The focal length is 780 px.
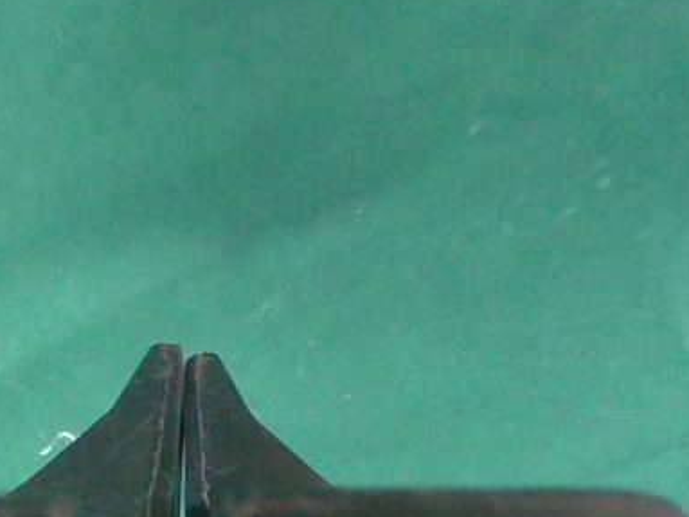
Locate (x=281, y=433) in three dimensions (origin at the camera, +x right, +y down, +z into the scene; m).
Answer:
(-0.017, 0.046, 0.205)

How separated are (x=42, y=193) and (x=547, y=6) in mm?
108

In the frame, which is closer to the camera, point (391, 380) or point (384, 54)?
point (384, 54)

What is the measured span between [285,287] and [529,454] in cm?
8.8

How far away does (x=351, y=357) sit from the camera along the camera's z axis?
19.6 centimetres

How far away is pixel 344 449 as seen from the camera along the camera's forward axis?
0.694 feet

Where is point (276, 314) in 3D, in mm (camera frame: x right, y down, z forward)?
(-17, 13, 186)

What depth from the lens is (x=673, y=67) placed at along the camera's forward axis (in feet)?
0.556

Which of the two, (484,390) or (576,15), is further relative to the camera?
(484,390)

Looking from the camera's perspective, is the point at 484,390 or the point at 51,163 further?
the point at 484,390

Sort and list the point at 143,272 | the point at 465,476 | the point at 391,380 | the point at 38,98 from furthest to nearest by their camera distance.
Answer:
1. the point at 465,476
2. the point at 391,380
3. the point at 143,272
4. the point at 38,98

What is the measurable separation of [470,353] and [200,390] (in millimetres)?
101

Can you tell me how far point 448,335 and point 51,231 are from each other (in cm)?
9.8

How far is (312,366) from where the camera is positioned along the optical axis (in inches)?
7.69

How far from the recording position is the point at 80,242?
6.58 inches

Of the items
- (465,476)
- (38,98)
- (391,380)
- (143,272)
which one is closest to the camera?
(38,98)

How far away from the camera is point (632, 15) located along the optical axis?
0.163m

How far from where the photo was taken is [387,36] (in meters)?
0.156

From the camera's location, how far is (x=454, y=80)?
163 millimetres

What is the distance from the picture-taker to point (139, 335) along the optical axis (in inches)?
7.18

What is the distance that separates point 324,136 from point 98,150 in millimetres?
47

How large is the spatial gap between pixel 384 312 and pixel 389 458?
1.92 inches

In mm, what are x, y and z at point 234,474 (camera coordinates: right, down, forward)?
(-12, 24, 84)
